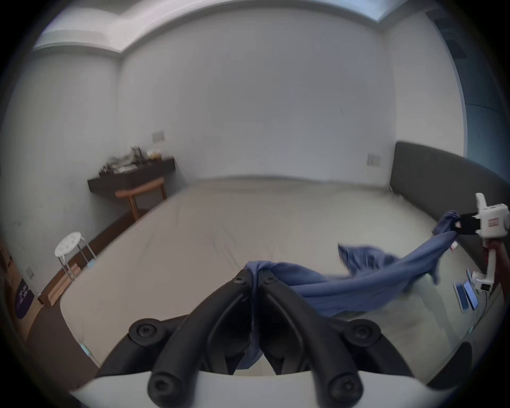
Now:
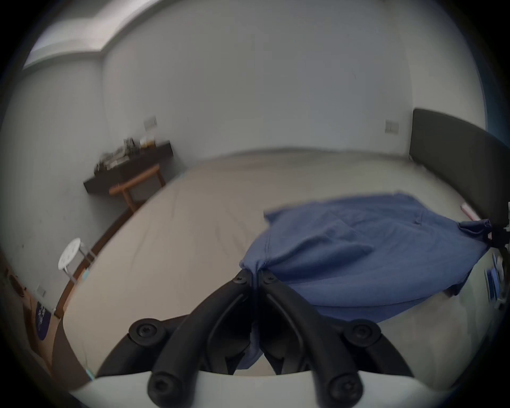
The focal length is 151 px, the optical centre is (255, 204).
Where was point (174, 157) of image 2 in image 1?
[176, 174]
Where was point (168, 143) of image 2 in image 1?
[172, 158]
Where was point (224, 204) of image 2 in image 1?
[220, 219]
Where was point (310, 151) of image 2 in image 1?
[297, 180]
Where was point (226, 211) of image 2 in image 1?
[222, 224]
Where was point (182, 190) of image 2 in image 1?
[184, 204]
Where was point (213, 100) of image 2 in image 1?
[218, 126]
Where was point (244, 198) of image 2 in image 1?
[236, 216]
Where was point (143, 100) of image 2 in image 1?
[155, 114]
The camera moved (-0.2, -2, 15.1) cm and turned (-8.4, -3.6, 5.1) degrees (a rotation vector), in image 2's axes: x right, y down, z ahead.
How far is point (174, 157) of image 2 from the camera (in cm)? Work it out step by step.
Same point in image 1: (176, 174)
Lens distortion: too large to triangulate
Estimated depth: about 129.0 cm
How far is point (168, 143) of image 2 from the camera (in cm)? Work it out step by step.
Same point in image 1: (172, 158)
Lens distortion: too large to triangulate
Estimated depth: about 118.8 cm
